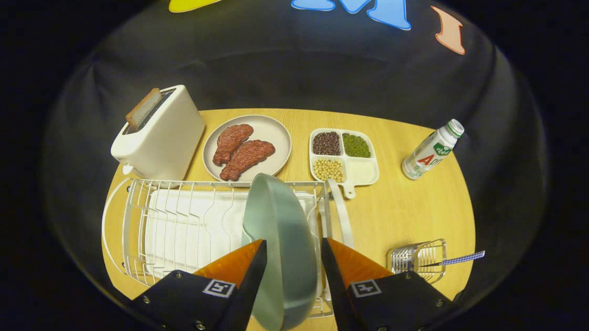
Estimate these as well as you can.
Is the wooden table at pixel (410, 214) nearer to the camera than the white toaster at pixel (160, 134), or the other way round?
The white toaster
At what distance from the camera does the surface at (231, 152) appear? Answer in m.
0.359 meters
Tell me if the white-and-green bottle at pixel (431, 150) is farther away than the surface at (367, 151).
No
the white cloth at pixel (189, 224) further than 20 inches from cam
No
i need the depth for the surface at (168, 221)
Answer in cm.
25.9 centimeters
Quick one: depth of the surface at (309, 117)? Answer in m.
0.460 meters
